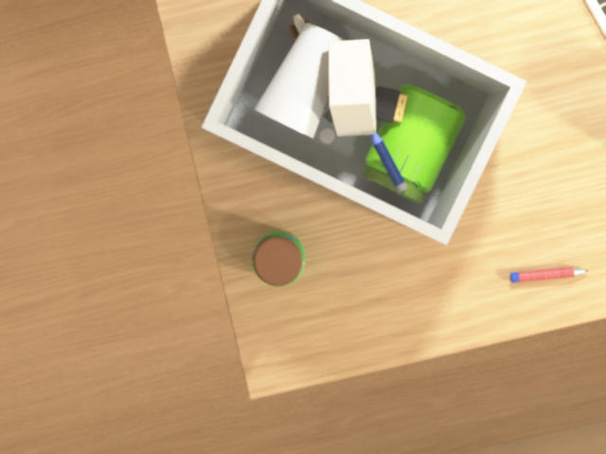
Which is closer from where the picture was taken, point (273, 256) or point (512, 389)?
point (273, 256)

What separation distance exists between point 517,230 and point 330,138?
0.257 m

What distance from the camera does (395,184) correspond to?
1519 millimetres

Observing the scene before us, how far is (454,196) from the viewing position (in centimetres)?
147.2

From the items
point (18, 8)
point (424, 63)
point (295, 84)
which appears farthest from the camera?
point (18, 8)

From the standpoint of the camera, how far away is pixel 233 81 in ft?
4.726

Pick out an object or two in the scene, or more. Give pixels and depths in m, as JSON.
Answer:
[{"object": "jar", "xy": [278, 258], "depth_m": 1.509}]

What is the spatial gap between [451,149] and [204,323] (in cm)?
106.1

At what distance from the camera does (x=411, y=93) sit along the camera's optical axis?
1.533m

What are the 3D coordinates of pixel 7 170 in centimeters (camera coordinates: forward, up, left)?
(254.7, 10.9, 57.4)

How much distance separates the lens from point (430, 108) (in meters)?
1.522

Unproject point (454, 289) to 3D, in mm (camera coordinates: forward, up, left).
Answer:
(1623, -78, -187)

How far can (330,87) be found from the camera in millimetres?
1435

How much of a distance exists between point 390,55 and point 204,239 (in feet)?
3.353

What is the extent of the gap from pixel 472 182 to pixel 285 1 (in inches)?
13.57

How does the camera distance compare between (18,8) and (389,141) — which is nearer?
(389,141)

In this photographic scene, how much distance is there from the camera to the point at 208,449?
2.576 metres

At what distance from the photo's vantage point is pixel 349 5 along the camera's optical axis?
143.6 cm
